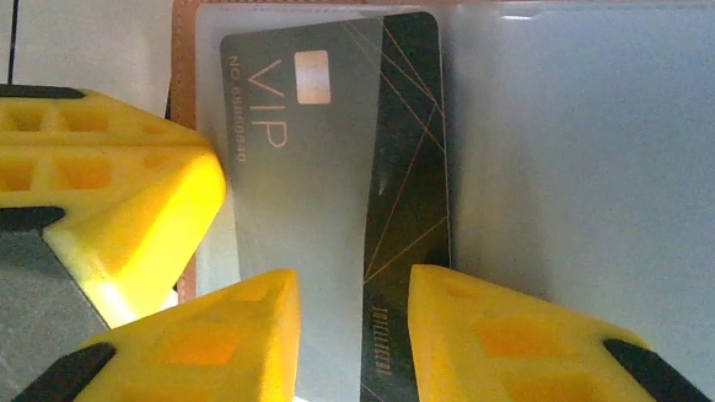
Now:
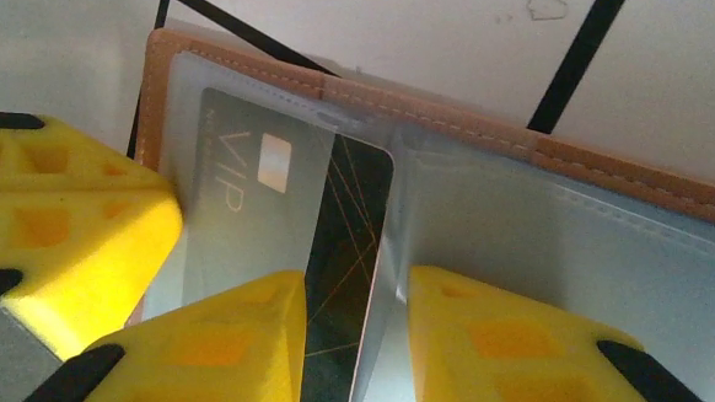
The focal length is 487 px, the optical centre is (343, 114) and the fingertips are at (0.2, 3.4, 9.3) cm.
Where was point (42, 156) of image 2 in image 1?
[83, 119]
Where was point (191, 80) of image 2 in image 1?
[214, 31]
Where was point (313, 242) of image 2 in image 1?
[376, 150]
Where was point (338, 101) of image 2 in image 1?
[382, 3]
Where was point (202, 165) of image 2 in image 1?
[234, 117]
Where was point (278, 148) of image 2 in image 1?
[313, 60]
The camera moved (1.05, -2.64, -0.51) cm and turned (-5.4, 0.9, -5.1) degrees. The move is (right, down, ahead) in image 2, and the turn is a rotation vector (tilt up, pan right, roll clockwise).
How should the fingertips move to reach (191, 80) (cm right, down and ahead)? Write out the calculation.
Match in image 1: (214, 31)
Lens distortion: small
Without the rotation = (214, 31) rotated by (5.4, -0.9, 5.1) degrees = (213, -29)
Shift in y = -29 − 80 = -109 px
Pixels from centre = -29 − 114 = -143 px
Depth = (focal length × move down − pixels from centre × move ahead) / shift = (487 × (-2.64) − (-143) × (-0.51)) / (-109) = (-1285.68 − 72.93) / (-109) = -1358.61 / (-109) = 12.5 cm
Right of the camera = (x − centre x) × depth / focal length = (191 − 343) × 12.5 / 487 = -3.9 cm
Down from the camera = (y − centre y) × depth / focal length = (80 − 114) × 12.5 / 487 = -0.9 cm
From the fingertips = (right, down, depth) − fingertips = (-3.9, -0.9, 12.5) − (0.2, 3.4, 9.3) = (-4.1, -4.3, 3.2) cm
Would closing now pinch that exact spot? no
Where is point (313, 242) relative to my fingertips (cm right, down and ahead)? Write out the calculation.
Match in image 1: (376, 150)
Lens distortion: small
Without the rotation = (376, 150) rotated by (5.4, -0.9, 5.1) degrees = (367, 107)
Shift in y = 107 − 242 = -135 px
Pixels from centre = 107 − 114 = -7 px
Depth = (focal length × move down − pixels from centre × move ahead) / shift = (487 × (-2.64) − (-7) × (-0.51)) / (-135) = (-1285.68 − 3.57) / (-135) = -1289.25 / (-135) = 9.6 cm
Right of the camera = (x − centre x) × depth / focal length = (313 − 343) × 9.6 / 487 = -0.6 cm
Down from the camera = (y − centre y) × depth / focal length = (242 − 114) × 9.6 / 487 = 2.5 cm
From the fingertips = (right, down, depth) − fingertips = (-0.6, 2.5, 9.6) − (0.2, 3.4, 9.3) = (-0.8, -0.9, 0.3) cm
Would closing now pinch that exact spot? maybe
